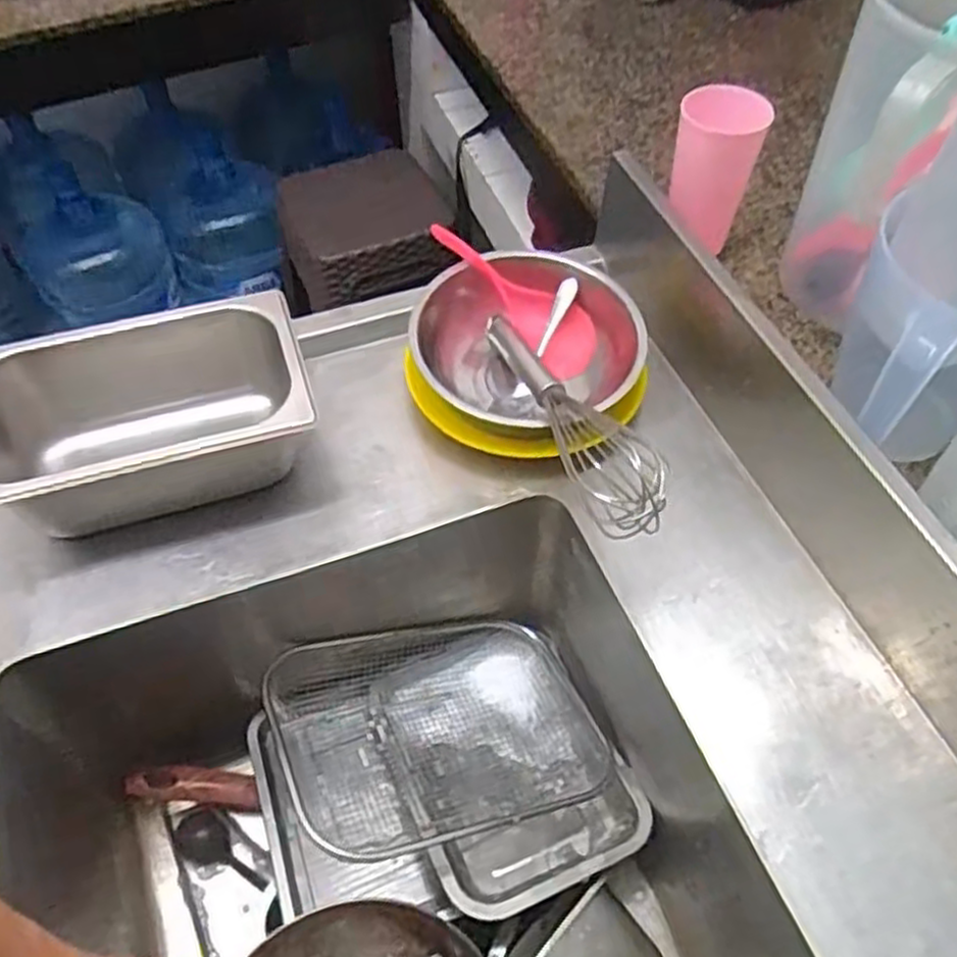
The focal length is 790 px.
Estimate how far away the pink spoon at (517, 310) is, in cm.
73.7
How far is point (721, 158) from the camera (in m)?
0.72
